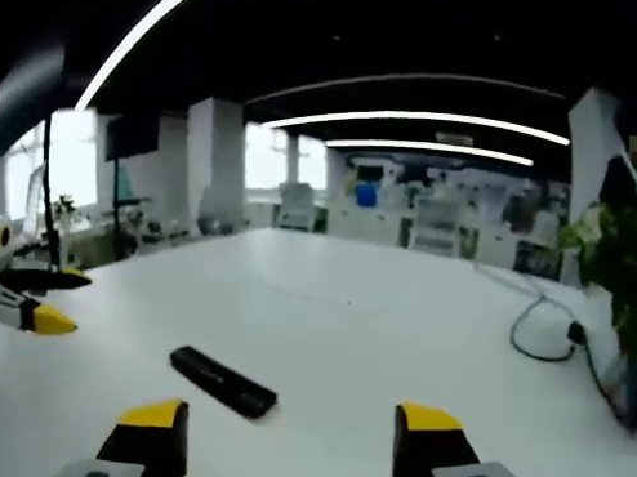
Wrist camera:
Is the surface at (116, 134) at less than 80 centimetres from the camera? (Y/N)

N.

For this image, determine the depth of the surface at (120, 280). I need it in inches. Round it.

About 21 inches.

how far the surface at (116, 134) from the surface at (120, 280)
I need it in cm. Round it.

About 156 centimetres.

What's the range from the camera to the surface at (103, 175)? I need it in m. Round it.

About 2.94 metres.

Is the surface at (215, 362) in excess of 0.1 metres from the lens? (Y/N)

Y.

